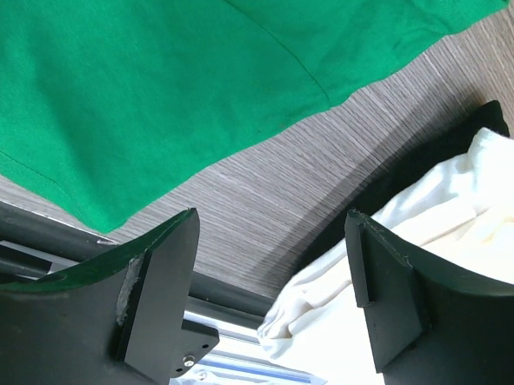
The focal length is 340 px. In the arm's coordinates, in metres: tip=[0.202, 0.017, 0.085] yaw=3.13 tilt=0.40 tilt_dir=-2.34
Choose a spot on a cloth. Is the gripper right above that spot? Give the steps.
Cloth: at (143, 74)
Where the gripper would land: (243, 146)
Offset right in the image ≈ -0.047 m
Offset up in the image ≈ 0.047 m
Image right, in the arm's axes = (cos(yaw), sin(yaw)) = (cos(3.13), sin(3.13)) = (-1.000, 0.012)
Image up, in the arm's axes = (-sin(yaw), cos(yaw)) = (-0.012, -1.000)
Move = offset right × image right + offset up × image up = -0.047 × (-1.000, 0.012) + 0.047 × (-0.012, -1.000) = (0.046, -0.048) m
Target = tip + move = (0.202, 0.017) + (0.046, -0.048) = (0.248, -0.031) m
Distance to move = √(0.046² + (-0.048)²) = 0.066 m
Lined up (within 0.02 m)? 0.066 ≥ 0.02, so no
